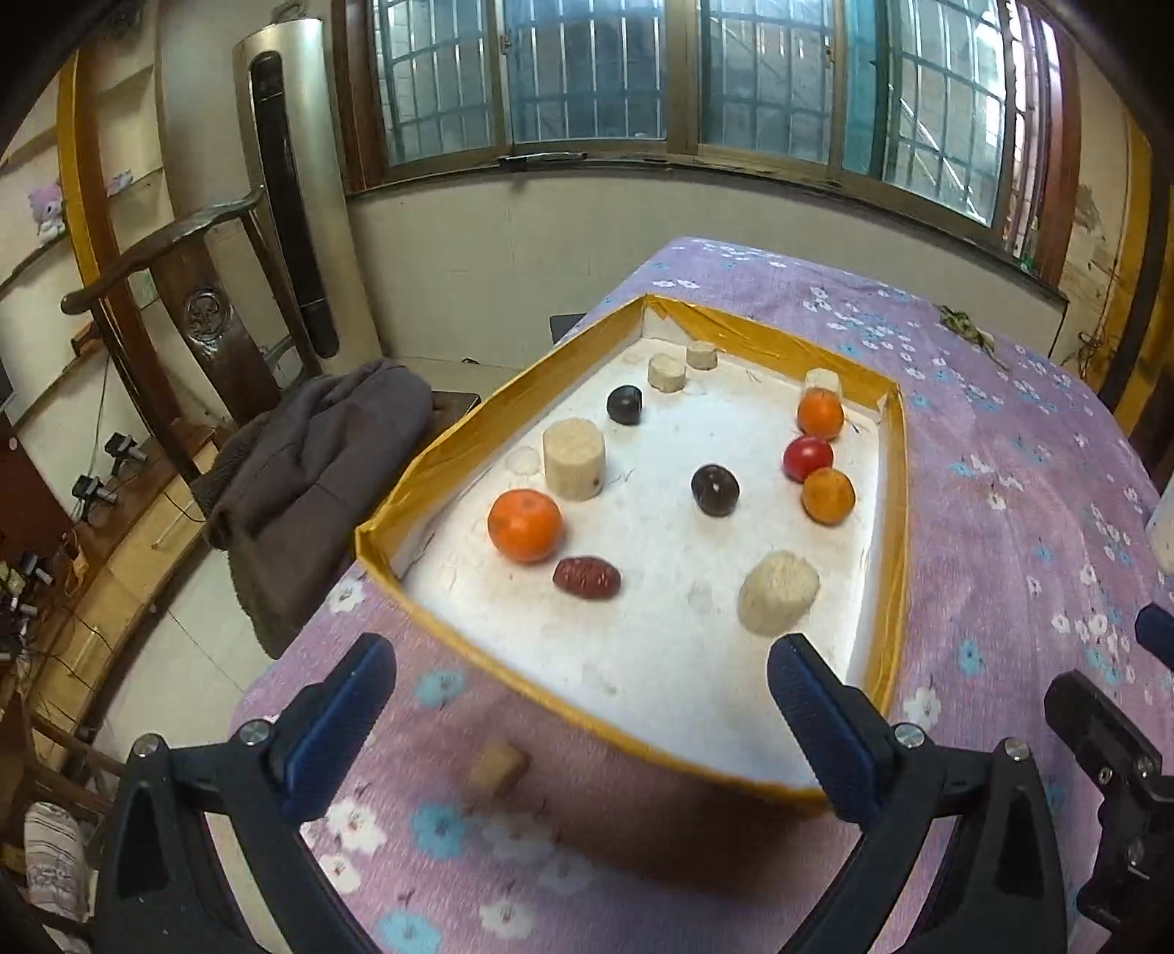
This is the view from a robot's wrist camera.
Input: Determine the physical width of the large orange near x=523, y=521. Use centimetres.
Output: 3.4
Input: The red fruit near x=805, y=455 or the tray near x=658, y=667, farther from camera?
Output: red fruit
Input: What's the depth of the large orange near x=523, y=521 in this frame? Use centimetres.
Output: 20.0
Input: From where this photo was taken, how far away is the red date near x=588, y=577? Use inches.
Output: 7.7
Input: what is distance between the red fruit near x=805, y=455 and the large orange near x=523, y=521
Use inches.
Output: 6.6
